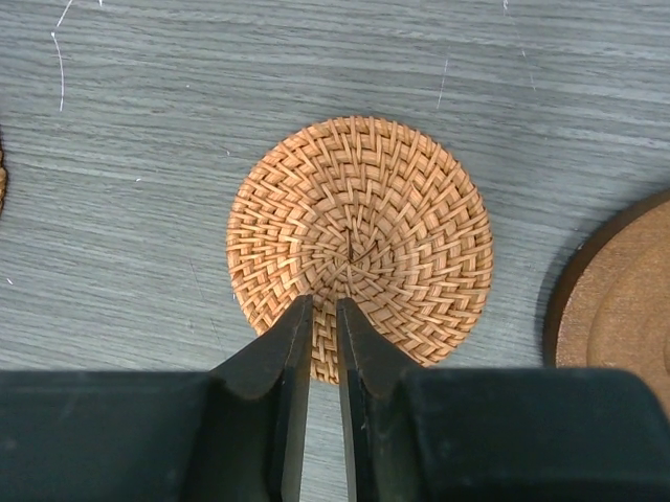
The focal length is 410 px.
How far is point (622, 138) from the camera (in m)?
0.134
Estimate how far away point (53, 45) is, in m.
0.158
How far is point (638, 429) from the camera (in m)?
0.031
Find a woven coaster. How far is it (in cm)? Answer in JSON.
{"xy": [357, 209], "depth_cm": 14.4}
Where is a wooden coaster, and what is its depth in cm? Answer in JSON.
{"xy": [608, 319], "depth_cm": 13.4}
